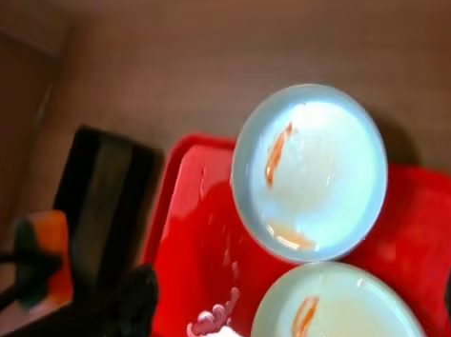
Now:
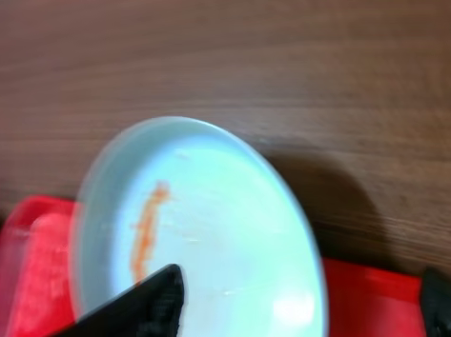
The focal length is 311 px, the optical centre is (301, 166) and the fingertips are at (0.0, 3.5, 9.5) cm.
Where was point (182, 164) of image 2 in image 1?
[302, 114]
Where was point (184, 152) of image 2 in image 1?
[305, 108]
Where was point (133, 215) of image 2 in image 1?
[271, 142]
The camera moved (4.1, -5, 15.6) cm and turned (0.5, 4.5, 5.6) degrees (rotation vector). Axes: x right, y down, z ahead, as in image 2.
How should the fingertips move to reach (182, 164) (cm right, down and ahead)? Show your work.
Match in image 1: (302, 114)
Lens distortion: small
With the camera's turn undone = (302, 114) rotated by (-0.5, -4.5, -5.6) degrees = (273, 118)
Disparity in x = 273 - 182 = 91 px
Pixels from centre = 273 - 301 = -28 px
Depth = (focal length * move right - pixels from centre * move ahead) / disparity = (311 * 4.1 - (-28) * 15.6) / 91 = (1275.1 - (-436.8)) / 91 = 1711.9 / 91 = 18.8 cm
Right of the camera = (x - centre x) * depth / focal length = (182 - 301) * 18.8 / 311 = -7.2 cm
Down from the camera = (y - centre y) * depth / focal length = (164 - 166) * 18.8 / 311 = -0.1 cm
From the fingertips = (right, down, depth) - fingertips = (-7.2, -0.1, 18.8) - (0.0, 3.5, 9.5) = (-7.2, -3.6, 9.3) cm
Between the fingers? no
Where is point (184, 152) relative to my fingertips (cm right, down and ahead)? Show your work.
Match in image 1: (305, 108)
Lens distortion: small
With the camera's turn undone = (305, 108) rotated by (-0.5, -4.5, -5.6) degrees = (275, 112)
Disparity in x = 275 - 184 = 91 px
Pixels from centre = 275 - 301 = -26 px
Depth = (focal length * move right - pixels from centre * move ahead) / disparity = (311 * 4.1 - (-26) * 15.6) / 91 = (1275.1 - (-405.6)) / 91 = 1680.7 / 91 = 18.5 cm
Right of the camera = (x - centre x) * depth / focal length = (184 - 301) * 18.5 / 311 = -7.0 cm
Down from the camera = (y - centre y) * depth / focal length = (152 - 166) * 18.5 / 311 = -0.8 cm
From the fingertips = (right, down, depth) - fingertips = (-7.0, -0.8, 18.5) - (0.0, 3.5, 9.5) = (-7.0, -4.3, 9.0) cm
Between the fingers? no
